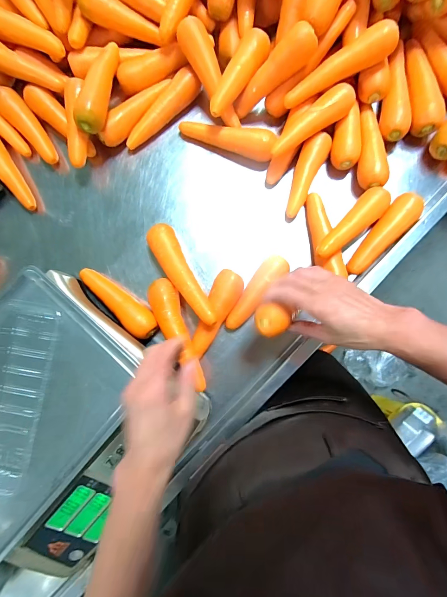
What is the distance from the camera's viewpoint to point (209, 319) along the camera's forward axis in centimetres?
44.0

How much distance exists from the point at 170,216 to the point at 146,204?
4.9 centimetres

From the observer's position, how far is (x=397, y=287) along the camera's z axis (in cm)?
128.0

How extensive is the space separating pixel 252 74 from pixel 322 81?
0.113m

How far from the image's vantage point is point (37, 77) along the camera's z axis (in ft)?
1.739

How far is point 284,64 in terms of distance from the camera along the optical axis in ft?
1.522

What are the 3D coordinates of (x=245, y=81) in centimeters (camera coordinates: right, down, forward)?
(3.7, -36.1, 49.0)

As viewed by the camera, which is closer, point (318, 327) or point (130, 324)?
point (318, 327)

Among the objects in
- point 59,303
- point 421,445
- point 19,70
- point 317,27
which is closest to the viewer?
point 59,303

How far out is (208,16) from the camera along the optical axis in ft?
1.726

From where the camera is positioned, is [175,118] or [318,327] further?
[175,118]

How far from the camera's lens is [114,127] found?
1.686 ft

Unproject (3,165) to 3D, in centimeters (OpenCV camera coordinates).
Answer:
(-40.1, -24.3, 53.6)

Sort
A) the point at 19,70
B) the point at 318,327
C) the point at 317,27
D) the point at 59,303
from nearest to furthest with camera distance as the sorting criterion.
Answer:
the point at 318,327 < the point at 59,303 < the point at 317,27 < the point at 19,70

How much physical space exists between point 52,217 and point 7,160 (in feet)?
0.436

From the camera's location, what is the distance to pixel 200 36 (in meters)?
0.489

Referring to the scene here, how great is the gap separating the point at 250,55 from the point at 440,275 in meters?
1.239

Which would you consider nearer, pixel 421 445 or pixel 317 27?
pixel 317 27

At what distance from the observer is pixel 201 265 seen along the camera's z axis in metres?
0.515

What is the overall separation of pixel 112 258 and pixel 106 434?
0.292 m

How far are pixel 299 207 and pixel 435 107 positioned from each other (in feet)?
0.883

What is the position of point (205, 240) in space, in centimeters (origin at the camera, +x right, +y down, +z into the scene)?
(-3.3, -10.3, 52.3)

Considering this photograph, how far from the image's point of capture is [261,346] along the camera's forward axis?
648mm
